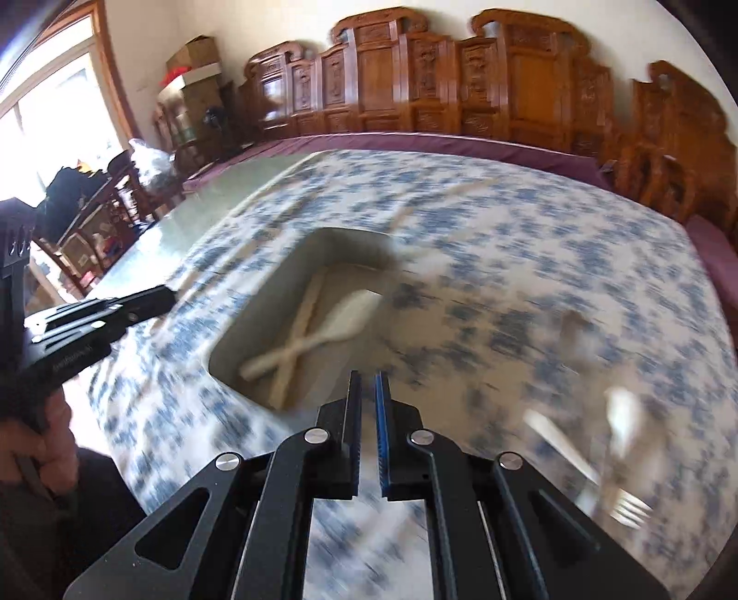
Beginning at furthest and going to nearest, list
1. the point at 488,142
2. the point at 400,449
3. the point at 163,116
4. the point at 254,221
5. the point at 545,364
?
the point at 163,116, the point at 488,142, the point at 254,221, the point at 545,364, the point at 400,449

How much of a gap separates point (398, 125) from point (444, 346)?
124.5cm

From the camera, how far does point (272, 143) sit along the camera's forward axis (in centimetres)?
139.6

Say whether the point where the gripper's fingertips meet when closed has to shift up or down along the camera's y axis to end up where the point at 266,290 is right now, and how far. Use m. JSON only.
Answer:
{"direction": "up", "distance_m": 0.059}

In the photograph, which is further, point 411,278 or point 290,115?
point 290,115

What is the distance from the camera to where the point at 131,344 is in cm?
33.0

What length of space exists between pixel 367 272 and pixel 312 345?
11.0 cm

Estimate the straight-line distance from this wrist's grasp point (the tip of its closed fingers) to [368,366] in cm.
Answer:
12.8

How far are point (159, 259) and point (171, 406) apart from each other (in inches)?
15.73

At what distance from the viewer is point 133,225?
40.74 inches

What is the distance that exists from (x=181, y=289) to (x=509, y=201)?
556 millimetres

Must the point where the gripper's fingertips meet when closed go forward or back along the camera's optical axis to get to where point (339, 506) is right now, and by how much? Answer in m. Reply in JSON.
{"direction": "forward", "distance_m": 0.049}

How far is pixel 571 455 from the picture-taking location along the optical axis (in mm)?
161

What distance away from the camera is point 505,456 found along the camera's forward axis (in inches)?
2.67

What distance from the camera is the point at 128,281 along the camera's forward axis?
0.47 metres

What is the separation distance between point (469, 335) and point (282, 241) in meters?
0.31

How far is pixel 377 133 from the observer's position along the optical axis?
3.719ft

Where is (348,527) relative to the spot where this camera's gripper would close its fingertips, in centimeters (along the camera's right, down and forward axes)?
(-1.5, 12.4, 3.7)

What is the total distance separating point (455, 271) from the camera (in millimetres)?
317

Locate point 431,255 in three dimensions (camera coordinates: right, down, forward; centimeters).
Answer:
(7.9, -7.0, 34.1)

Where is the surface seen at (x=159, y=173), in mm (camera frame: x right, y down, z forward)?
(-1329, -886, 1296)

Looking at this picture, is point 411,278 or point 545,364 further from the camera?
point 411,278

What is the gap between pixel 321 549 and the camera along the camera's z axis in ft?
0.51

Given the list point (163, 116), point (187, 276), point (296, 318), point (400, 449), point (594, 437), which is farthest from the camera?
point (163, 116)

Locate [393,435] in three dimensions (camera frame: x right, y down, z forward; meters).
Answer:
(0.008, 0.038, 0.082)

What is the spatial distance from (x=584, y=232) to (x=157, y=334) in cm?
66.1
